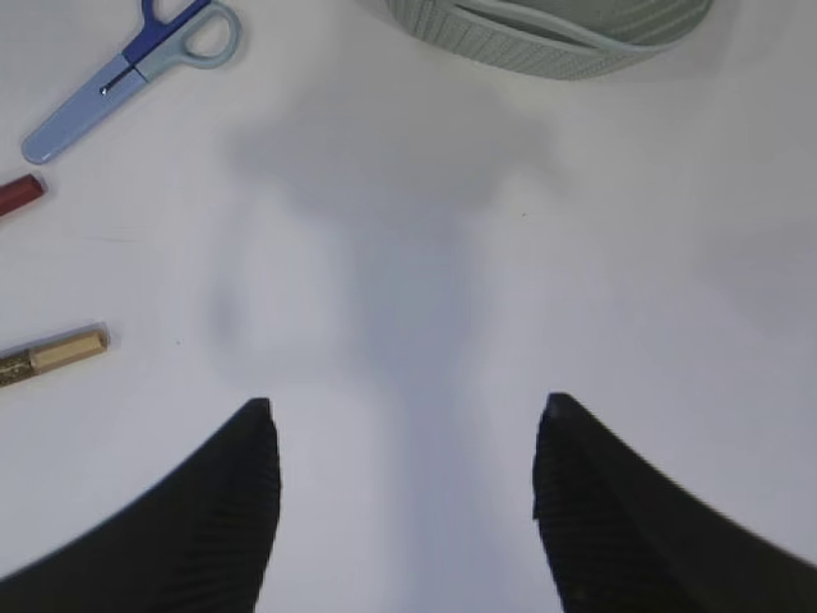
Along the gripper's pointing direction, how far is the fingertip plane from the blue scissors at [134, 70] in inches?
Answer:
About 9.0 inches
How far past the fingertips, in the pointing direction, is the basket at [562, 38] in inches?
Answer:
About 7.0 inches
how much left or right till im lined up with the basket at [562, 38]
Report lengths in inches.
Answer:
2.7 inches to the right
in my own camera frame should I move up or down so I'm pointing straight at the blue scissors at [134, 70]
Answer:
Up
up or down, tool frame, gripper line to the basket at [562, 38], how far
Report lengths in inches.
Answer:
2.2 inches up
